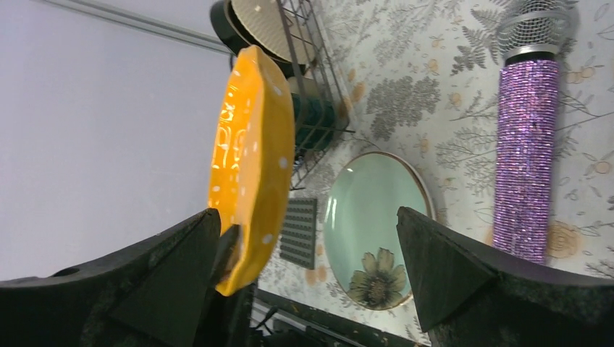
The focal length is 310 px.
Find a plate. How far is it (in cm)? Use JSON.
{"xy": [378, 186], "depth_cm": 43.0}
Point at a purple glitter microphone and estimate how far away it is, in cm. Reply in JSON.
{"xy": [531, 32], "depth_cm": 23.9}
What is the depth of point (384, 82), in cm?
44.3
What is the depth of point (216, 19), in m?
0.523
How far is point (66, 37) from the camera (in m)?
0.741
